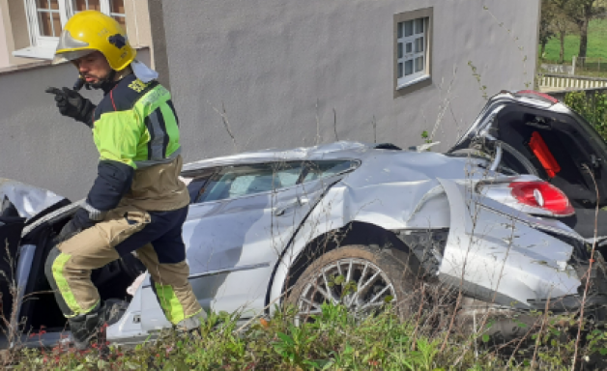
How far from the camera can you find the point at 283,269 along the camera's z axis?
3.74m

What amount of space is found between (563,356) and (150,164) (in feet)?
7.73

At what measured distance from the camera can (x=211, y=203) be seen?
4.21 metres

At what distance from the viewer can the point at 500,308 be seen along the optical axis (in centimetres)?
343

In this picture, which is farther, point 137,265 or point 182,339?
point 137,265

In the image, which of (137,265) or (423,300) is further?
(137,265)

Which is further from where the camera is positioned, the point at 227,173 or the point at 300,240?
the point at 227,173

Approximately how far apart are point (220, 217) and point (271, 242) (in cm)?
39

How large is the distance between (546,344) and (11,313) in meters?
2.95

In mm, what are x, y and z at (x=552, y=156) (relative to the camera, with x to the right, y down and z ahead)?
(2006, -238, 5381)

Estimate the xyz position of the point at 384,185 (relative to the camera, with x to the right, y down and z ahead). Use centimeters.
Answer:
(47, 0, 386)

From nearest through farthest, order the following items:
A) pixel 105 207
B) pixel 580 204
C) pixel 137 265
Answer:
1. pixel 105 207
2. pixel 137 265
3. pixel 580 204

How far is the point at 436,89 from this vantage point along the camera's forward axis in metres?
12.5

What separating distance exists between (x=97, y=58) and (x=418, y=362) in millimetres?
2259

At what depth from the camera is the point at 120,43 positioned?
3525mm

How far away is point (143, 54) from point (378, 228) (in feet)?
13.5

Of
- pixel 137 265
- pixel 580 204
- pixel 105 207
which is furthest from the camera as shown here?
pixel 580 204

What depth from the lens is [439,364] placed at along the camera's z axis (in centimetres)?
304

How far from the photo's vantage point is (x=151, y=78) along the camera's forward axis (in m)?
3.53

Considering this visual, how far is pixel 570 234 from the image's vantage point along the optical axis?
145 inches

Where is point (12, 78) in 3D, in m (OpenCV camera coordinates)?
(-2.58, -0.94, 5.74)

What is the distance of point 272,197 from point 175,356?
117cm

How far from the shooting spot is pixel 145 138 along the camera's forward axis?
3429 mm
